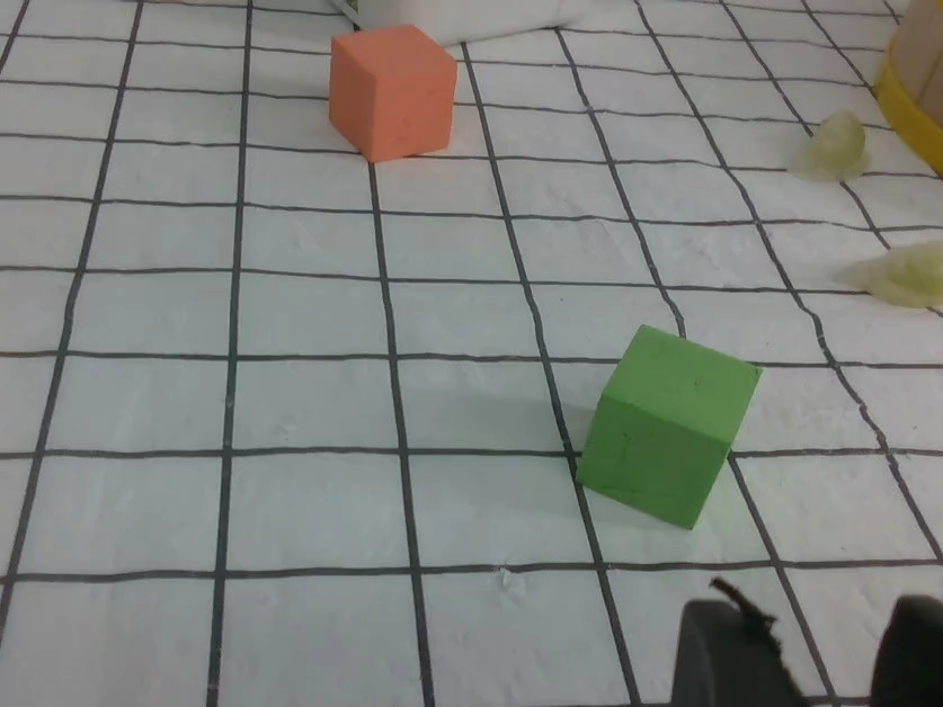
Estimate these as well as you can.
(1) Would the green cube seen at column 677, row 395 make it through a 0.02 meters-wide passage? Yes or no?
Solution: No
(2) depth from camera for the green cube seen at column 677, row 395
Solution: 10.6 inches
